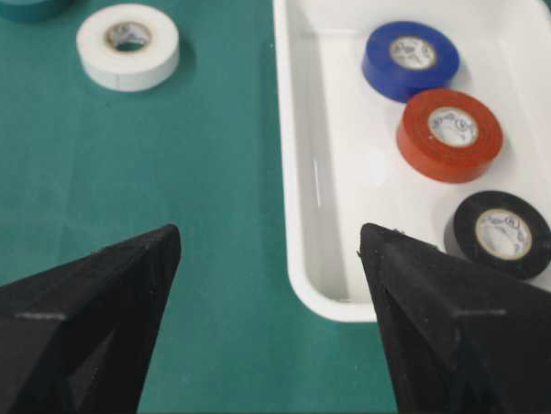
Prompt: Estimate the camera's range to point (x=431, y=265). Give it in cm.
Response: 11.4 cm

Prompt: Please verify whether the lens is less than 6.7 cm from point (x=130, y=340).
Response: nope

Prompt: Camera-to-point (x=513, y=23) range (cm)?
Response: 49.0 cm

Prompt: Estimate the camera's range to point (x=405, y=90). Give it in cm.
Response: 45.1 cm

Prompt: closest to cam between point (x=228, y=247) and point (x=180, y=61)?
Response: point (x=228, y=247)

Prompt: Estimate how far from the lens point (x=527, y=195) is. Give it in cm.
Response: 42.5 cm

